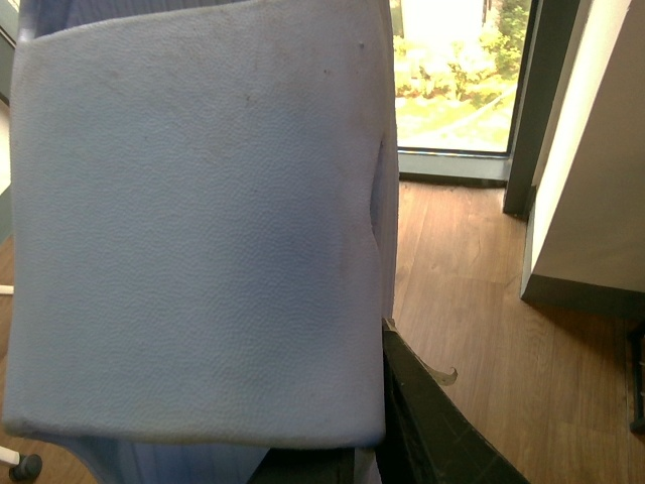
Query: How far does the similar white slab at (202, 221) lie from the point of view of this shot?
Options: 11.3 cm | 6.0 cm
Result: 6.0 cm
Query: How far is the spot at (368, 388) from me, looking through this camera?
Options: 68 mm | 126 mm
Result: 68 mm
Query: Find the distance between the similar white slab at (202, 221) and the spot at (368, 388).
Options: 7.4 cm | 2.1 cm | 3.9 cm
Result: 3.9 cm
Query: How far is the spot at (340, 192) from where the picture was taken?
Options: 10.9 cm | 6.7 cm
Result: 6.7 cm
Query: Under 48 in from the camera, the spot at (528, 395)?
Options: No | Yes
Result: Yes
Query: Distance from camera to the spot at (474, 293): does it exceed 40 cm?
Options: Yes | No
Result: Yes
